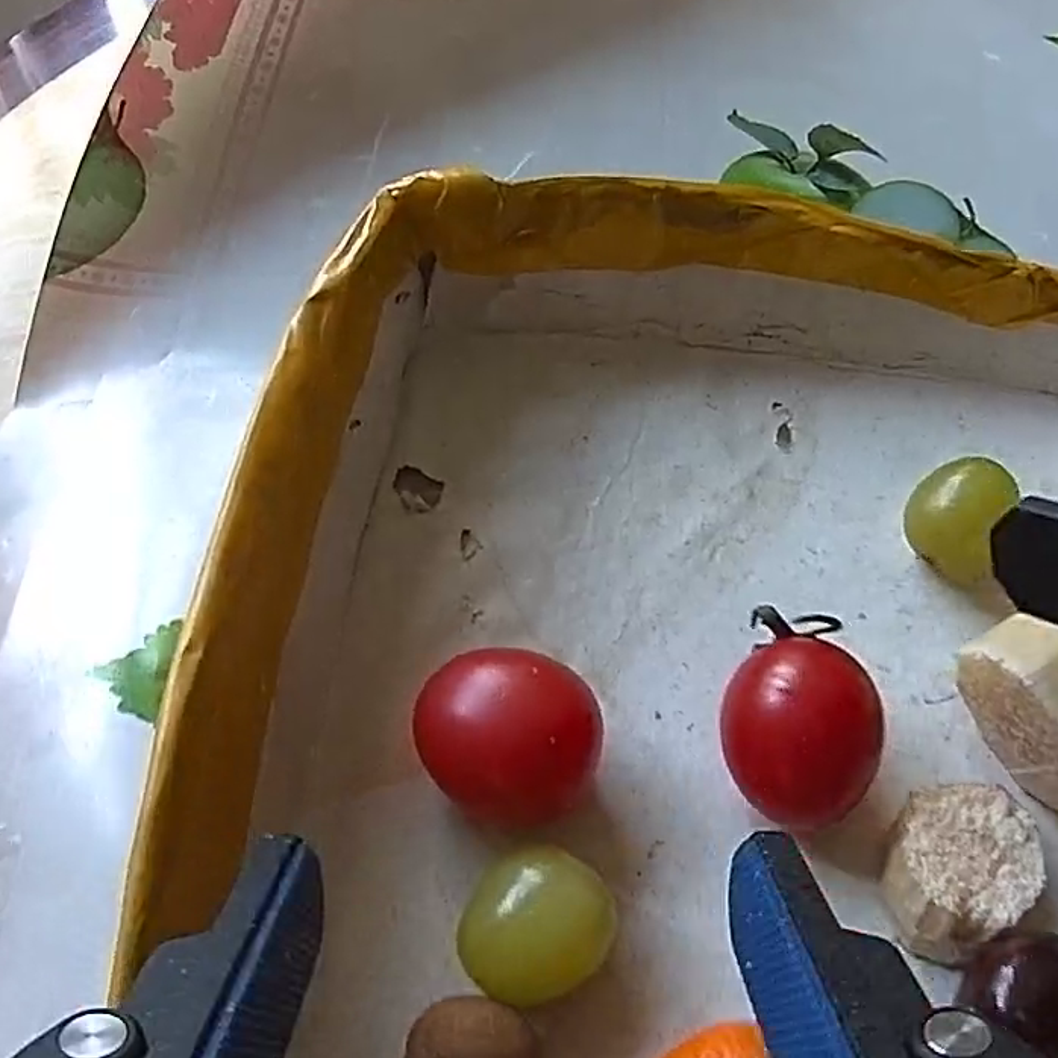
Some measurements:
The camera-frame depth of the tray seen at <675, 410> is 19.9 cm.
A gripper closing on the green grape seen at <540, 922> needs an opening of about 2.2 cm.
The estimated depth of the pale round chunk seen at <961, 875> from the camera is 13.6 cm.
